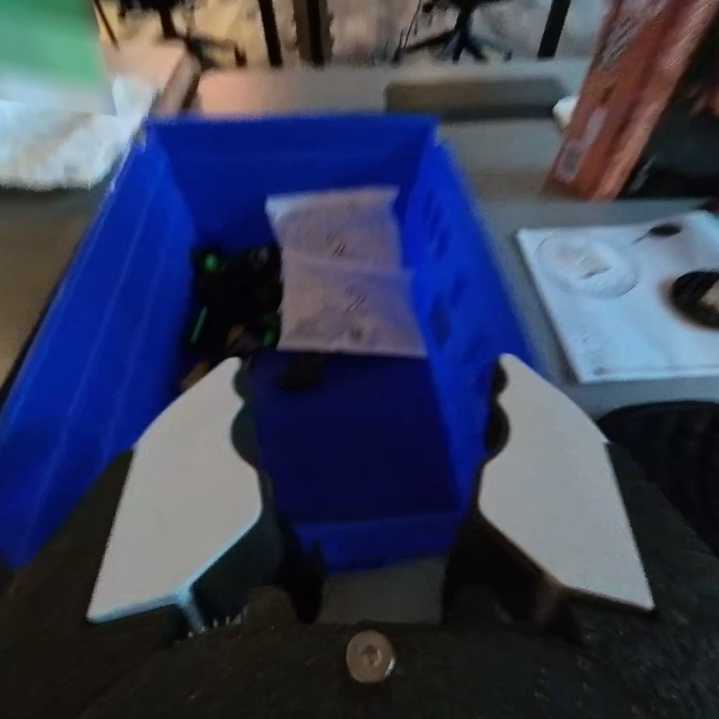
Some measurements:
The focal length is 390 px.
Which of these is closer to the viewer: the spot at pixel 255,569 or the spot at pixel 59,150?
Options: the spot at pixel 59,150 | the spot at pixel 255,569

the spot at pixel 255,569

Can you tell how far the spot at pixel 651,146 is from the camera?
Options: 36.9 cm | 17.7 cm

36.9 cm

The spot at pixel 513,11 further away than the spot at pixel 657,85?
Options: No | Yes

Yes

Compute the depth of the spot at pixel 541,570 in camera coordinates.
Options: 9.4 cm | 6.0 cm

6.0 cm

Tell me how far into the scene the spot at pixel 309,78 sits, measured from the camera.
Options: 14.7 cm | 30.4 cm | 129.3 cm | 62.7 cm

62.7 cm

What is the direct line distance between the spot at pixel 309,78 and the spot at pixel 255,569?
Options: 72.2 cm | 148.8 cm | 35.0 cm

72.2 cm

